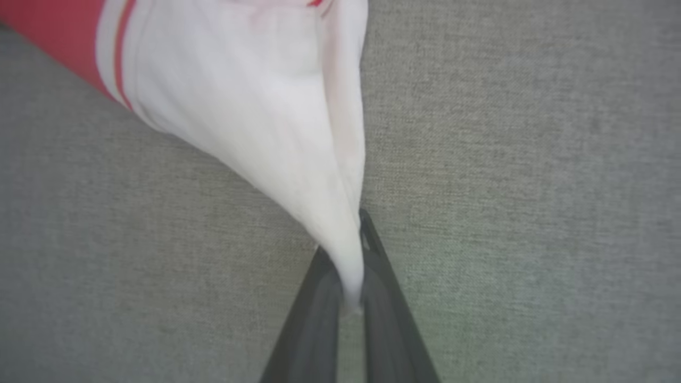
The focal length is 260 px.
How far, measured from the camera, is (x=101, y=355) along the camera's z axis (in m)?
0.116

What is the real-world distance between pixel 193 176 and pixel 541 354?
152 millimetres

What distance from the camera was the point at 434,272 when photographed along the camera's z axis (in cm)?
9.8

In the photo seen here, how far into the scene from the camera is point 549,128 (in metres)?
0.094

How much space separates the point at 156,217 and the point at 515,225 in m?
0.142

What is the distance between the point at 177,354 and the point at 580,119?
187 mm

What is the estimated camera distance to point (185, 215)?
107mm

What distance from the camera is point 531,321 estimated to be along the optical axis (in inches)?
3.79

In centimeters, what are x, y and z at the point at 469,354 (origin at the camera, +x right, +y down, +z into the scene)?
(4.8, 6.2, 9.7)

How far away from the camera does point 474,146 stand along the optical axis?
0.096 m

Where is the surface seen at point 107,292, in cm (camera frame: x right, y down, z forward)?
(-10.5, 4.6, 11.3)

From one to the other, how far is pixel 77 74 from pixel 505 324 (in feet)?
0.677

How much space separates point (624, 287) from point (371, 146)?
4.27 inches

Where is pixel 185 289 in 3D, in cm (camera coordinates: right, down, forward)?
(-6.6, 4.2, 10.9)

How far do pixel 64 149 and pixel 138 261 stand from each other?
6.1 cm

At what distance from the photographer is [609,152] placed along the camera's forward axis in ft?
0.305

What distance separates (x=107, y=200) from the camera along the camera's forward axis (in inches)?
4.35

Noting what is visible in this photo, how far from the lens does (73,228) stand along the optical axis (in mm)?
113
